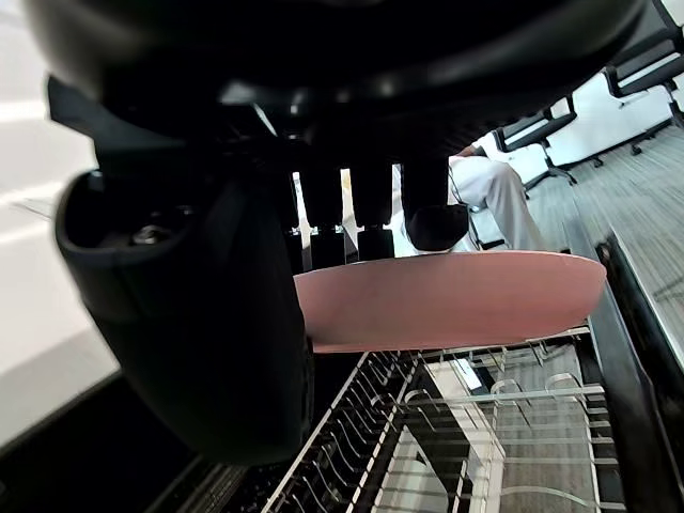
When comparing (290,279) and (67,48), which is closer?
(67,48)

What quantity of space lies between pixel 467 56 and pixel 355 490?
553mm

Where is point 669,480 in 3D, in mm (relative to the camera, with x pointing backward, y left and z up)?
(-163, -171, -116)

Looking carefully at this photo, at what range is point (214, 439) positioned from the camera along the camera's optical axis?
0.063 meters

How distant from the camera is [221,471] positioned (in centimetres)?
33.7

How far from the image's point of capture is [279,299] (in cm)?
6.3

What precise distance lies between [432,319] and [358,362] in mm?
499

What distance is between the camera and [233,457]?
2.64 inches

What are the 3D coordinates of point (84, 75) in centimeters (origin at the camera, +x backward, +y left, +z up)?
(-4.4, 3.6, 2.6)

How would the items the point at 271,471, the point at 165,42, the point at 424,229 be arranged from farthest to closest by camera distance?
the point at 271,471 > the point at 424,229 > the point at 165,42

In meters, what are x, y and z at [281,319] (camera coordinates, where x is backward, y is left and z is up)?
(-0.065, 0.013, -0.012)

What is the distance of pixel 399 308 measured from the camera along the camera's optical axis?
9.2cm

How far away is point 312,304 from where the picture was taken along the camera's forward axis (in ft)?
0.309

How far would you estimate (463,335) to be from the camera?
0.304ft

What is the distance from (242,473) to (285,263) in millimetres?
387

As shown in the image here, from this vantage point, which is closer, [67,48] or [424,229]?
[67,48]

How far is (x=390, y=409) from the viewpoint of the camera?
563mm

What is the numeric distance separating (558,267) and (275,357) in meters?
0.081

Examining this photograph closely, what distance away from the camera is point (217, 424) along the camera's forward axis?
0.201 ft

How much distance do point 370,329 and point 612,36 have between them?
0.078 meters

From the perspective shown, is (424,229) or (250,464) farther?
(424,229)

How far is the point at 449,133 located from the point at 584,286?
68 millimetres

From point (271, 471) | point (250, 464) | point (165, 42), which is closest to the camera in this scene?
point (165, 42)
